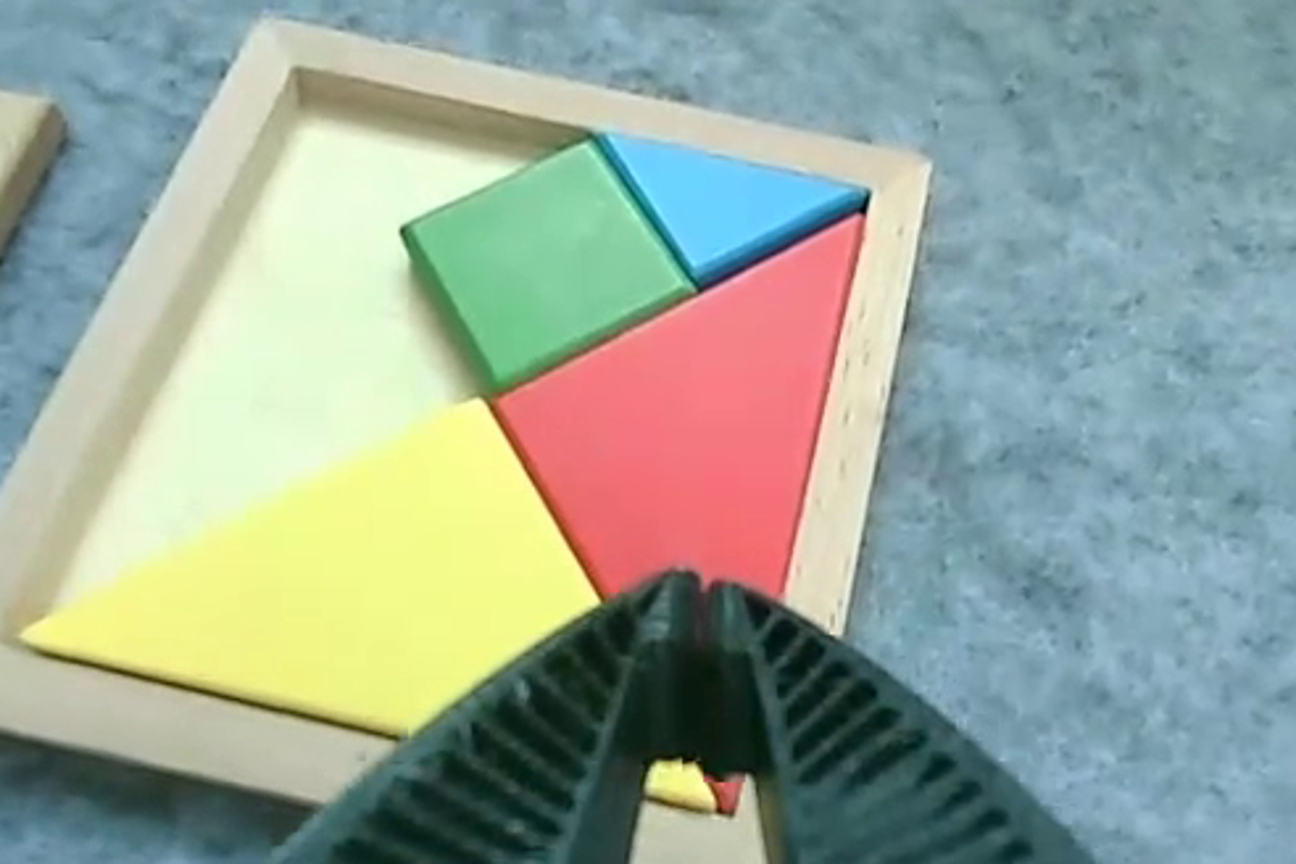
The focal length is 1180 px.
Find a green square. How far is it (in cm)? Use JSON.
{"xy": [538, 264], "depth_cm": 18.7}
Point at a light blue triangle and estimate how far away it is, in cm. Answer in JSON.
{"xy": [725, 212], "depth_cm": 19.4}
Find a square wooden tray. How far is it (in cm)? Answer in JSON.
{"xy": [262, 343], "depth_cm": 18.6}
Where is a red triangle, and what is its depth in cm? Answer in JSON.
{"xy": [667, 446], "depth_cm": 17.5}
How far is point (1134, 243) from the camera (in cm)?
20.7
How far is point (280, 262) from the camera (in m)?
0.193
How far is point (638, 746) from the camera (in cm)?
10.6
